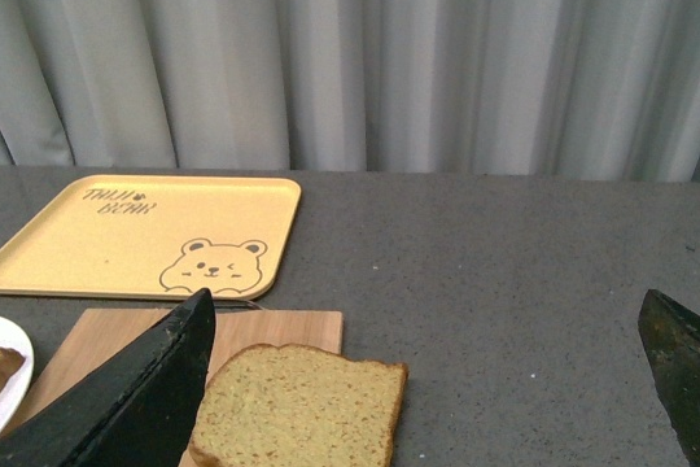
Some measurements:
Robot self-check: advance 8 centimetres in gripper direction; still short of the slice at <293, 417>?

yes

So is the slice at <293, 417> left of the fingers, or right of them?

Left, no doubt.

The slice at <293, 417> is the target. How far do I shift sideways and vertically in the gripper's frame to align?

The gripper should go 6.5 centimetres to the left and 25.1 centimetres down.

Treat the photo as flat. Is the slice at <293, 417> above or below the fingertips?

In the photo, the slice at <293, 417> is below the fingertips.

